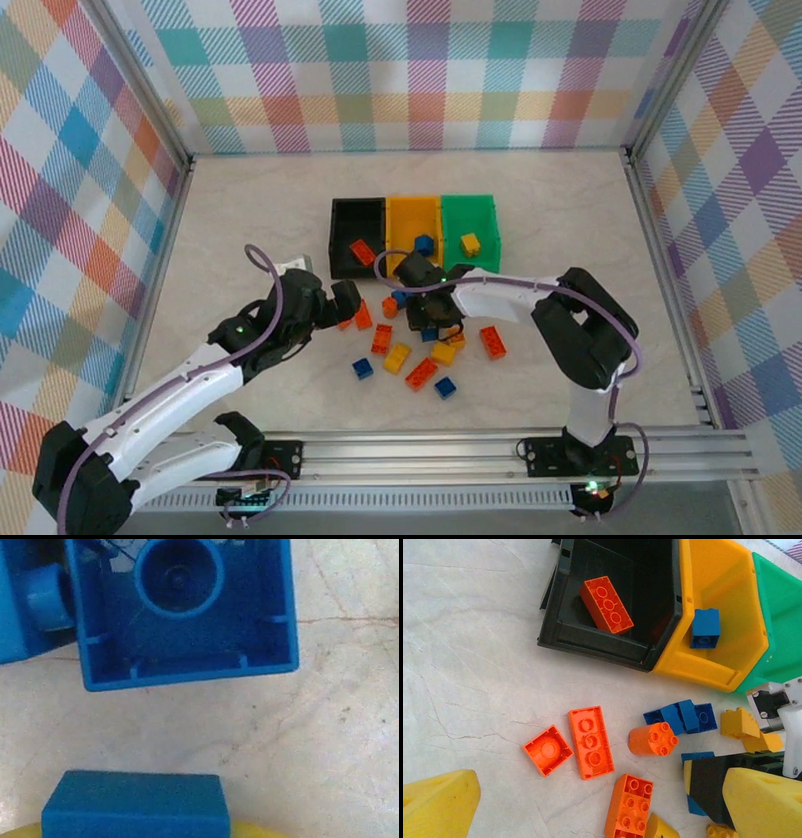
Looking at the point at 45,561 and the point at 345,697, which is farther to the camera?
the point at 345,697

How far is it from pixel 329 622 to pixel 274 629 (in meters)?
0.021

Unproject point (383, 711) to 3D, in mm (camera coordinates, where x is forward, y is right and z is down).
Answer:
(93, 35, 4)

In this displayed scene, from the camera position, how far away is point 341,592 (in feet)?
0.289

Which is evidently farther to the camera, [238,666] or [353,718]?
[353,718]

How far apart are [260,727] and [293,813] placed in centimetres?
1.9

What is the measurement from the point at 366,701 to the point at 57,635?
2.35 inches

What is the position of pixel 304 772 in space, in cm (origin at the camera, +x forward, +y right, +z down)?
(9.5, 2.0, 1.7)

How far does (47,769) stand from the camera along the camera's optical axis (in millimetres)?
93

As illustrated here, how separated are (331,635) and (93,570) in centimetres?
4.6

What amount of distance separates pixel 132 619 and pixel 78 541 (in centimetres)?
2.3

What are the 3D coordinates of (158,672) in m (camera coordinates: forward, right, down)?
(0.069, -0.006, -0.002)

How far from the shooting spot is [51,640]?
65 mm

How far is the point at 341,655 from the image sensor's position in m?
0.090

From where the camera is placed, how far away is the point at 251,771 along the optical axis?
0.094 metres

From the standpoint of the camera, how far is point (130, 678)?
6.7 cm

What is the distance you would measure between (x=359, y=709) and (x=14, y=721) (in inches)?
2.72

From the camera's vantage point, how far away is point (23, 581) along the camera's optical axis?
0.193 feet

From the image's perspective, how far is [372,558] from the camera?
0.087 m

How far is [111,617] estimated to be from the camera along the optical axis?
85 mm

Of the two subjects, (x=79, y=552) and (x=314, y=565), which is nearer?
(x=79, y=552)
